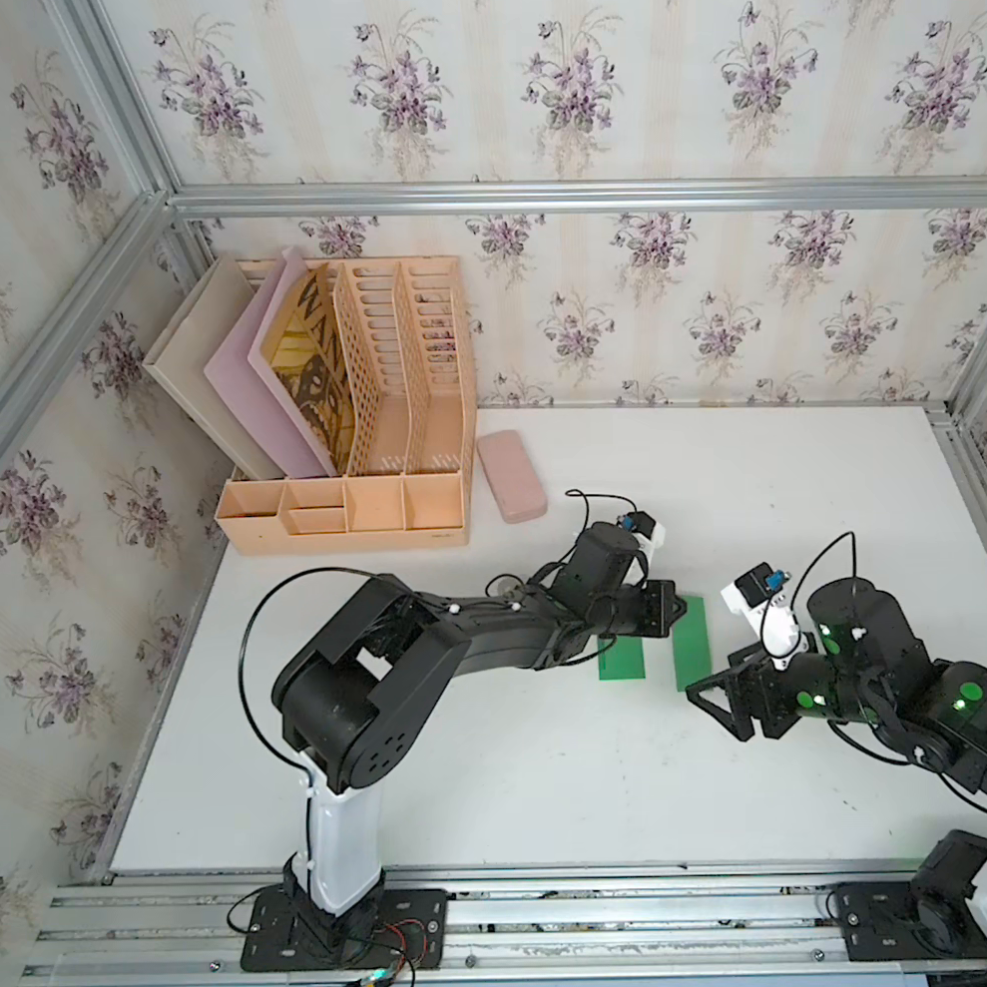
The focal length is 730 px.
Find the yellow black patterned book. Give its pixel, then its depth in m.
(305, 349), 1.000 m
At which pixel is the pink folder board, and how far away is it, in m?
(241, 359), 0.869 m
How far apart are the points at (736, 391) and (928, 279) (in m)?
0.34
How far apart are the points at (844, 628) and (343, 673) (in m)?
0.38
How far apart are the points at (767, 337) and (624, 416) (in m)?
0.27
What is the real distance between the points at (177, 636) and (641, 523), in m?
0.67
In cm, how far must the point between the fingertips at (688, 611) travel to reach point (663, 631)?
11.2
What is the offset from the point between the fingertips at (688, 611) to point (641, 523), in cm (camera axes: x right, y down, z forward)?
-6.3, -11.4, -4.5
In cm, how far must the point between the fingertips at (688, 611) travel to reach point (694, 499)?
22.4
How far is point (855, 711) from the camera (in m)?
0.61
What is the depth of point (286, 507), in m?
1.00
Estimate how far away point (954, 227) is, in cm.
103.9
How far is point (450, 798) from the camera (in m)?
0.92
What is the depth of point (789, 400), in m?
1.27
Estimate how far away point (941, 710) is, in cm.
54.1
